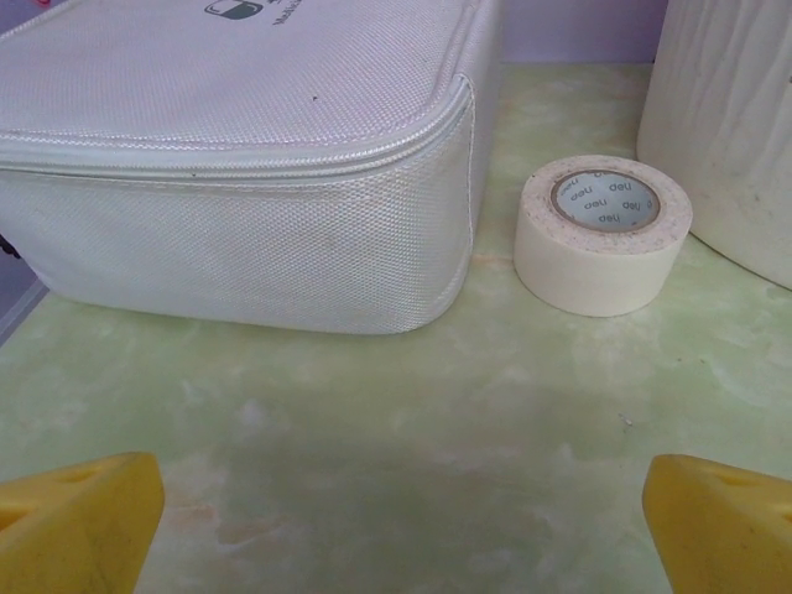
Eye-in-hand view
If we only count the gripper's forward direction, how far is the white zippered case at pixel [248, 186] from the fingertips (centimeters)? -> 8.3 centimetres
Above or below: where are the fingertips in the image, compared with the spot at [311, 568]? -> Above
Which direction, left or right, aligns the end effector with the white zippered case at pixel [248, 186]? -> Left
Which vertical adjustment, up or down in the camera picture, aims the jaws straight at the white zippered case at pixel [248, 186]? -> Up
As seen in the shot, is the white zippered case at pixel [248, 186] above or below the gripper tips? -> Above
